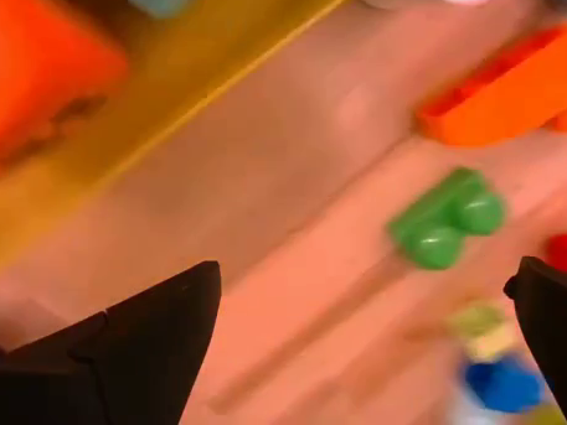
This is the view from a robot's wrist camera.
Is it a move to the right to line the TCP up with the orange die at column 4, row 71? nope
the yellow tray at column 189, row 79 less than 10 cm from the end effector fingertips nope
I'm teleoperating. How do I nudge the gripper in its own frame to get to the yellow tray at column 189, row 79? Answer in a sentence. It's 8 cm to the left, 5 cm up and 12 cm forward.
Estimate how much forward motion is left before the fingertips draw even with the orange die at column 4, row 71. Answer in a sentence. Looking down the gripper's axis, the fingertips are behind the orange die at column 4, row 71 by 3 cm.
